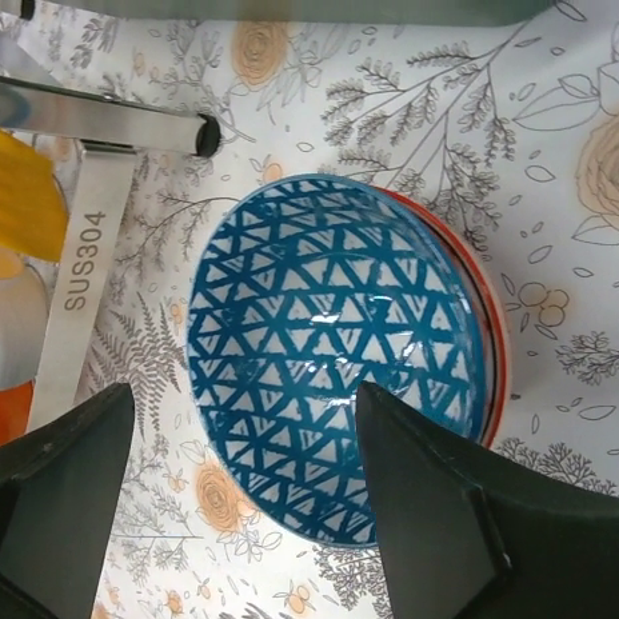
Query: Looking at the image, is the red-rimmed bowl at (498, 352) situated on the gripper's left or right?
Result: The answer is right.
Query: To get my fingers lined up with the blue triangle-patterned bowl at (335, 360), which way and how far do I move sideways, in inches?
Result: 1.4 in right, more or less.
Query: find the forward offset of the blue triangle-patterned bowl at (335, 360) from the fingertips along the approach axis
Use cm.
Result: 4.5 cm.
